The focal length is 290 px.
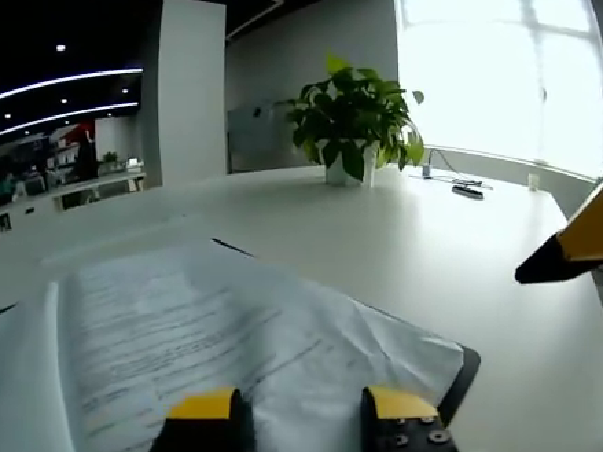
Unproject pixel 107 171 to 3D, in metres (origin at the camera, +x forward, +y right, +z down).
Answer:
(3.597, -2.882, -0.922)

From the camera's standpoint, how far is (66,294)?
0.188 m

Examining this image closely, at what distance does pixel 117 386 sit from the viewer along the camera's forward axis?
0.106 m

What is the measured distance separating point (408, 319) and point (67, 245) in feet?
1.626

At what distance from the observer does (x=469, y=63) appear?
5.616ft

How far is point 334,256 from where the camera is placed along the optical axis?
29.4 cm

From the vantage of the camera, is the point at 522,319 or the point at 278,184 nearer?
the point at 522,319

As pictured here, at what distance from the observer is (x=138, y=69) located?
3816 millimetres

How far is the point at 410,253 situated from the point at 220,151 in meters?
2.871

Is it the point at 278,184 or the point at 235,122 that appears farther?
the point at 235,122

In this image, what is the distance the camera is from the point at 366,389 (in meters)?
0.101

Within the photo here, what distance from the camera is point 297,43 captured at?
9.220ft

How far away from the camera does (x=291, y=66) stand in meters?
2.917

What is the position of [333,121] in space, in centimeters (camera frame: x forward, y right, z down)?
(69.3, 7.8, -26.4)

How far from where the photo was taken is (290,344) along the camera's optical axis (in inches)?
5.76

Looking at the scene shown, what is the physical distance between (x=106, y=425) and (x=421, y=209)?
54.7 cm

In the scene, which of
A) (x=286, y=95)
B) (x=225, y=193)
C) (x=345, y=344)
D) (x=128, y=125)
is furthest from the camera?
(x=128, y=125)

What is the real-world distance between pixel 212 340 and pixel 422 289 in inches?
6.68

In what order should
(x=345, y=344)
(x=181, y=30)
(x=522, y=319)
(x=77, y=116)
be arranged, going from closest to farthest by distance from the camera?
(x=345, y=344), (x=522, y=319), (x=181, y=30), (x=77, y=116)

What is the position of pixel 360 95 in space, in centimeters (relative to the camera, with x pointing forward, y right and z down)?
(69.1, 15.1, -34.4)

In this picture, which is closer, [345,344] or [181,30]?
[345,344]

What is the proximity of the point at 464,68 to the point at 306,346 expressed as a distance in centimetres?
243.0

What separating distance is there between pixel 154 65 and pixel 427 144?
8.481ft
